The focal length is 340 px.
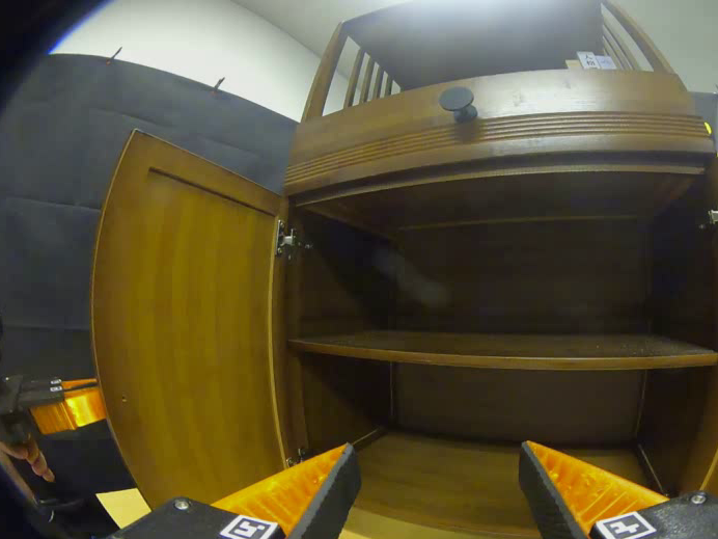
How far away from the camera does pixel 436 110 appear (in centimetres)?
36.3

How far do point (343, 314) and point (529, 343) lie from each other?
0.312 m

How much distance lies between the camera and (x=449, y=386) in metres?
0.638

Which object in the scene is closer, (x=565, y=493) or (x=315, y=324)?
(x=565, y=493)

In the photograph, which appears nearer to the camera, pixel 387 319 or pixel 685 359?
pixel 685 359

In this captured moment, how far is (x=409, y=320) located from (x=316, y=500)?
0.606m

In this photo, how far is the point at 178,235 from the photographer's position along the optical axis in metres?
0.342

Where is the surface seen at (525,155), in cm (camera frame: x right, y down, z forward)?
(16.2, -13.9, 29.3)

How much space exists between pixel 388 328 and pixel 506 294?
25.3 cm

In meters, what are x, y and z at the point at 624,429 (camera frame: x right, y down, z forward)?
(0.493, 0.349, 0.416)

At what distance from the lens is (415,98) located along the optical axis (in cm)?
38.5

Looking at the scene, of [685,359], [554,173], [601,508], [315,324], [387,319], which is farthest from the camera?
[387,319]

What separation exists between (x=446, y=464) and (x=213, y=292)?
0.507 meters

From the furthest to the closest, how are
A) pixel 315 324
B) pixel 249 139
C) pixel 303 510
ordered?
pixel 249 139, pixel 315 324, pixel 303 510

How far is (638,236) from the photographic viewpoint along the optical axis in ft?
1.434

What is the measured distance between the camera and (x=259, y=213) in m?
0.439

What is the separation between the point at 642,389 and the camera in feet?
1.346

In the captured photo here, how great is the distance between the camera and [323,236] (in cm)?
53.9

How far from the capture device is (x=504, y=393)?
57.1 centimetres

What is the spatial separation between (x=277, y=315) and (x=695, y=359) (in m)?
0.498

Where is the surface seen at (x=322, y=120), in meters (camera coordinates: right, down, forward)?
(-0.070, -0.262, 0.476)

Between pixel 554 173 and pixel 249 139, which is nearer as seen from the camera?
pixel 554 173

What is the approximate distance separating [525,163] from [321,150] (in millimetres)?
291
